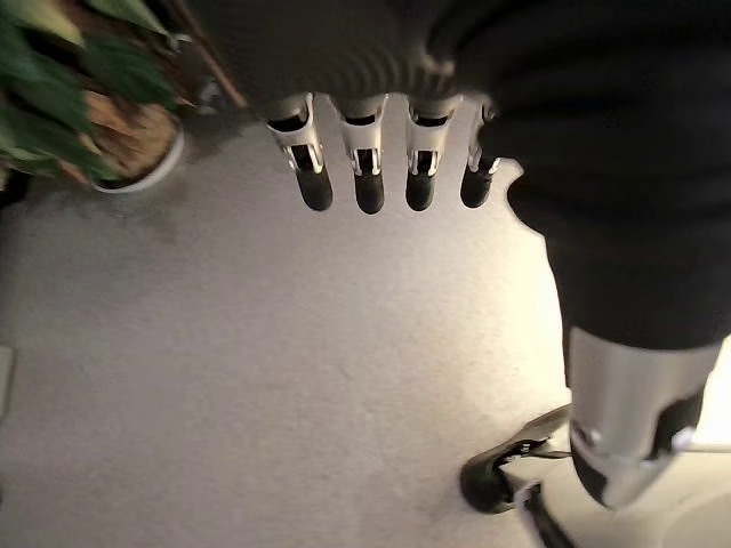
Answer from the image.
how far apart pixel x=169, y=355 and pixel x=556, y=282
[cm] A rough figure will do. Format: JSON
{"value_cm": 73}

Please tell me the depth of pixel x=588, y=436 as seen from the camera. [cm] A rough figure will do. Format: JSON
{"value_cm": 12}

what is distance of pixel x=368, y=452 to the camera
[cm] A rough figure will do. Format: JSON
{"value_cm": 57}

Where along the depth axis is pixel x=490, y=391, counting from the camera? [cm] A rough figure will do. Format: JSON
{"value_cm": 56}

